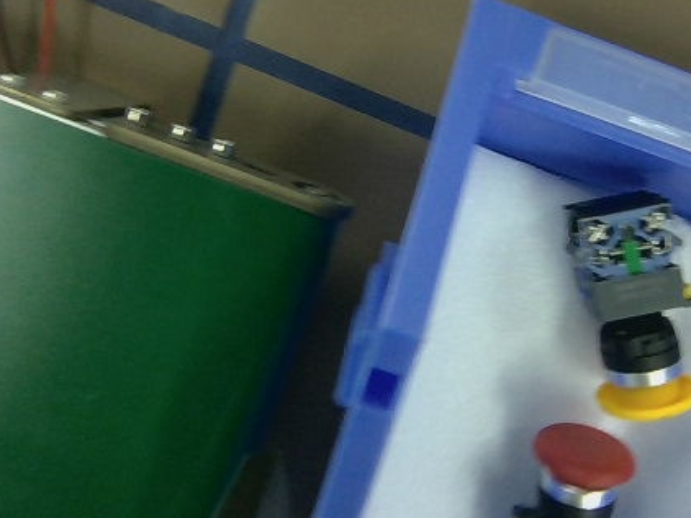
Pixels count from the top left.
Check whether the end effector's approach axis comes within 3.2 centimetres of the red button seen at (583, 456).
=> No.
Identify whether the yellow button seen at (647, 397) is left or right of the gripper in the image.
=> My answer: right.
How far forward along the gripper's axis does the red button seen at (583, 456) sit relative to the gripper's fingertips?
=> I'd say 12 centimetres.
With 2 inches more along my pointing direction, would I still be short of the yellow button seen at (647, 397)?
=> Yes.
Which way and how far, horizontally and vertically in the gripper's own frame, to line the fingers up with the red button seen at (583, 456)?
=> Go 4 centimetres to the right and 5 centimetres down.
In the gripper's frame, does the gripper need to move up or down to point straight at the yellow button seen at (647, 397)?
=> Move down.
